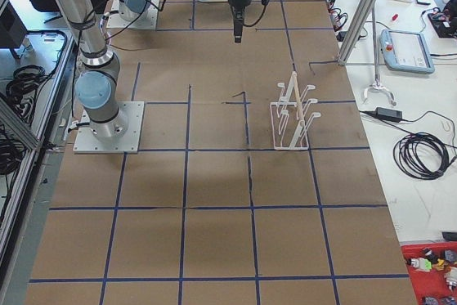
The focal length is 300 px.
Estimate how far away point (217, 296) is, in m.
0.921
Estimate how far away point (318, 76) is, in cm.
136.8
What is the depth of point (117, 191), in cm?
109.7
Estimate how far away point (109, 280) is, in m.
0.948
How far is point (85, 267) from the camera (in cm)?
96.5
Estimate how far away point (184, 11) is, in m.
1.619
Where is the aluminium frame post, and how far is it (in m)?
(357, 22), 1.214 m
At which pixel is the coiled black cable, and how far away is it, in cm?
(418, 155), 122.0 cm
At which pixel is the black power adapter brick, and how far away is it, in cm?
(387, 114), 133.0 cm
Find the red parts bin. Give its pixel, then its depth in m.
(443, 275), 1.001 m
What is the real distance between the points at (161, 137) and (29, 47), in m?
1.941
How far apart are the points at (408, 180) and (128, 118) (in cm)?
113.9
